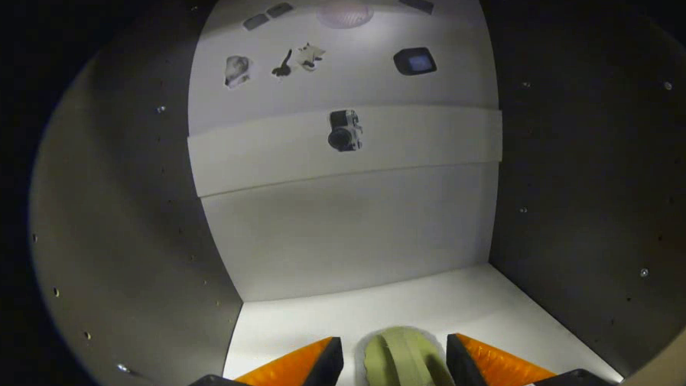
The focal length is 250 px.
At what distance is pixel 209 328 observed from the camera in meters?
0.18

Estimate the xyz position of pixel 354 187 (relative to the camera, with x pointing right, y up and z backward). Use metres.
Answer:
(0.012, 0.007, -0.258)

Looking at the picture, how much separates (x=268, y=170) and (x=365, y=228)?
127mm

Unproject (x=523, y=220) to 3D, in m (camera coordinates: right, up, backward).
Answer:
(0.203, -0.030, -0.221)

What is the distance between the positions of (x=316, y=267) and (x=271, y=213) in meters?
0.09

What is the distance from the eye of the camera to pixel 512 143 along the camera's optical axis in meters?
0.23

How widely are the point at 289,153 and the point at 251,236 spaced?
11.4cm

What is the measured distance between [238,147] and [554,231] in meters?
0.34

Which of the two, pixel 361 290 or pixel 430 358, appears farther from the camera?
pixel 361 290

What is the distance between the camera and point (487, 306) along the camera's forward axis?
209 mm

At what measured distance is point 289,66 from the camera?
22.7 cm

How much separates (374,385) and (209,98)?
0.34 metres

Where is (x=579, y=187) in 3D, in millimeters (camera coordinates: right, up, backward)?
(199, 14, -137)

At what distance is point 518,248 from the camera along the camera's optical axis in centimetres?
23.0

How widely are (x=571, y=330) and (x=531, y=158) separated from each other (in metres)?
0.22

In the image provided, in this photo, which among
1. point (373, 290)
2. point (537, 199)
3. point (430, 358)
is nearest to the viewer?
point (430, 358)

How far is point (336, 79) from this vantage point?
0.764ft

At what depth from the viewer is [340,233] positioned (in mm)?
270

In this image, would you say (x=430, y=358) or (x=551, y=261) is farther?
(x=551, y=261)

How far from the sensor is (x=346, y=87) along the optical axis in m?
0.23

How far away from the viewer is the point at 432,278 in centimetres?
28.9

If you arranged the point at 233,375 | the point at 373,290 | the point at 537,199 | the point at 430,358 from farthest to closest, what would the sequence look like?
the point at 373,290 > the point at 537,199 > the point at 233,375 > the point at 430,358
